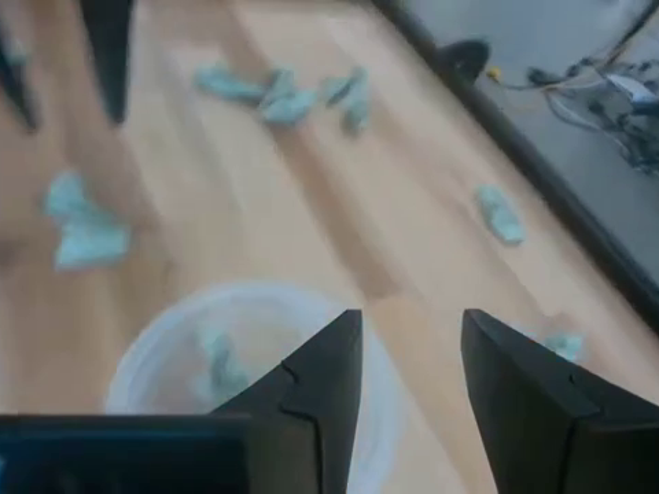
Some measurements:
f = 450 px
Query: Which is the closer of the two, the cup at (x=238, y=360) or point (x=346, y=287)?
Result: cup at (x=238, y=360)
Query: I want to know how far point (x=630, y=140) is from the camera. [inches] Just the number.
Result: 105.9
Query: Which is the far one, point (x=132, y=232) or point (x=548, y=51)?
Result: point (x=548, y=51)
